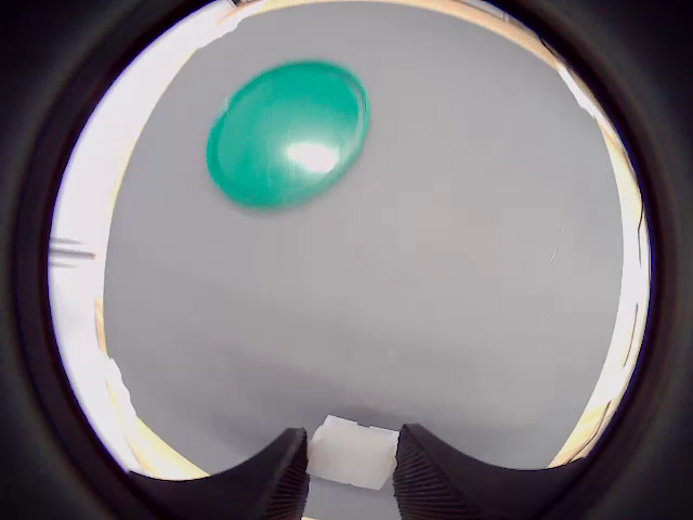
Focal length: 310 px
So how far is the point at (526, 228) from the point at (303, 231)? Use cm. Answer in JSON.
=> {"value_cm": 10.1}
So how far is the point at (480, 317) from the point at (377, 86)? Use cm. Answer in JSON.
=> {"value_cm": 12.0}
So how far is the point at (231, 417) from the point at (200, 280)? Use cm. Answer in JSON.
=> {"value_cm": 7.8}
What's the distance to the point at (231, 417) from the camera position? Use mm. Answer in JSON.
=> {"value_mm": 136}
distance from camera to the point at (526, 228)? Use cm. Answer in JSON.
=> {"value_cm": 11.5}
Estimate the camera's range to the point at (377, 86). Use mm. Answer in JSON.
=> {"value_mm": 125}
